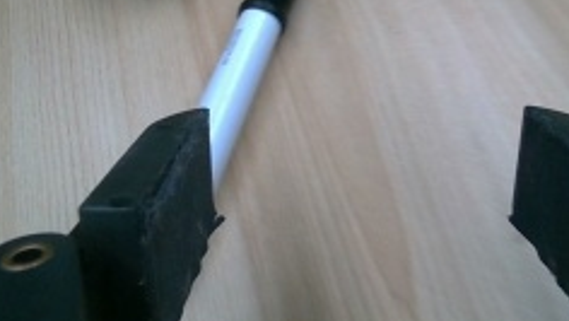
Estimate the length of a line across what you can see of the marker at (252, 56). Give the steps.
Actual span ≈ 1.4 cm
Endpoints: (227, 46), (267, 62)
Span in the image = √((267 - 227)² + (62 - 46)²) = 43 px
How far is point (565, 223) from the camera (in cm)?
8.6
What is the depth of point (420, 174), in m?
0.16
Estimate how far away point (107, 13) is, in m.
0.19
